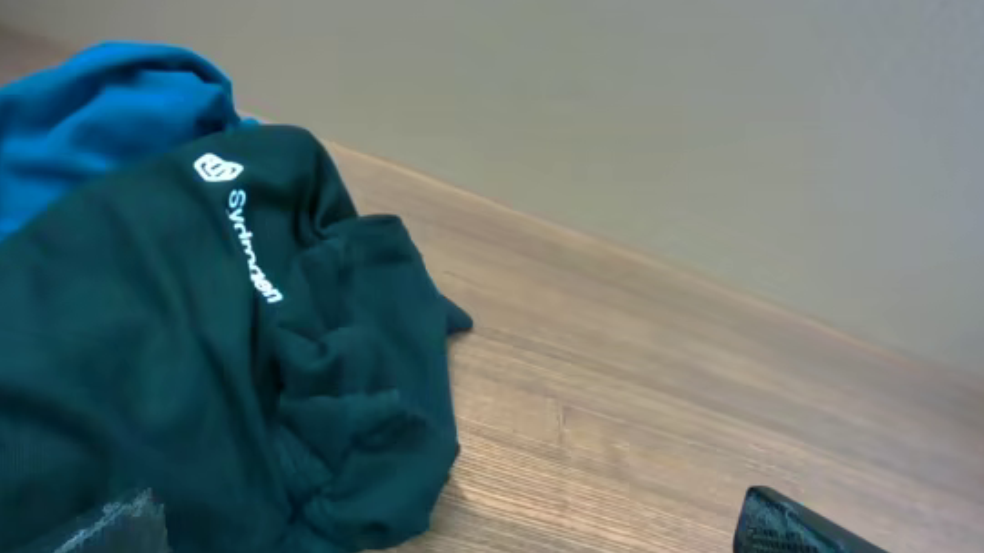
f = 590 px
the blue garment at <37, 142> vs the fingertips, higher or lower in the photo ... Higher.
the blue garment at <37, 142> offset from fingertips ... Left by 21.4 centimetres, up by 1.6 centimetres, forward by 23.3 centimetres.
